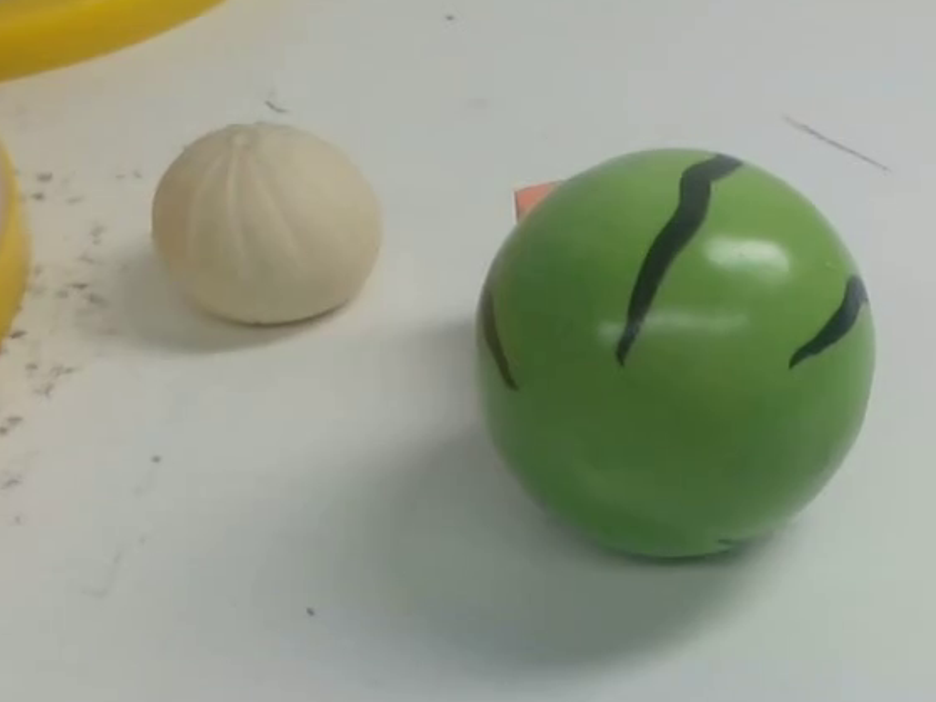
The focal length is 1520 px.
Width-wise, the green ball comes in at 0.07 metres.
By my estimate, the green ball is 0.26 metres from the camera.
